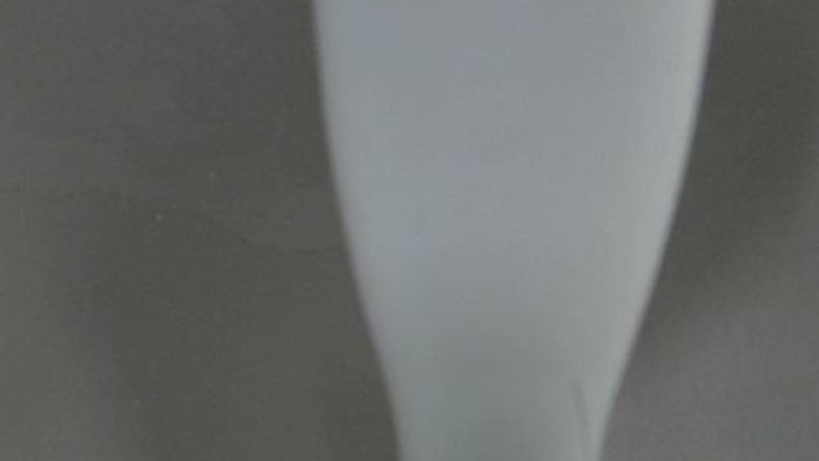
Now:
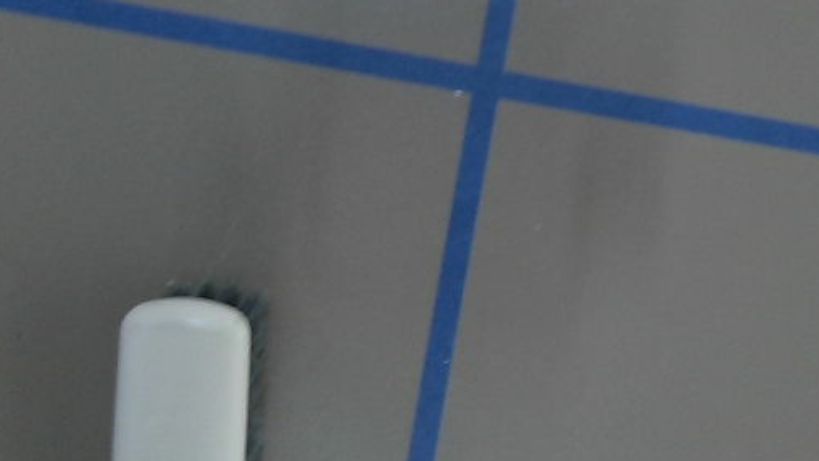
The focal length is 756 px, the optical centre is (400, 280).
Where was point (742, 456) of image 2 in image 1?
out of view
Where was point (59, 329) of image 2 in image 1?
out of view
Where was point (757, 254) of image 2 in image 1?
out of view
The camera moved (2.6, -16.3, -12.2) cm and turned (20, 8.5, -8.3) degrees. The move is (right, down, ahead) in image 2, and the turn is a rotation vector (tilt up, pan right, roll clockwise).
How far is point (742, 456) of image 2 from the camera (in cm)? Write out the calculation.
Same point in image 1: out of view, so can't triangulate
Estimated depth ≈ 28.9 cm
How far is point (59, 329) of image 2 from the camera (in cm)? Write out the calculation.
Same point in image 1: out of view, so can't triangulate
Estimated depth ≈ 27.1 cm
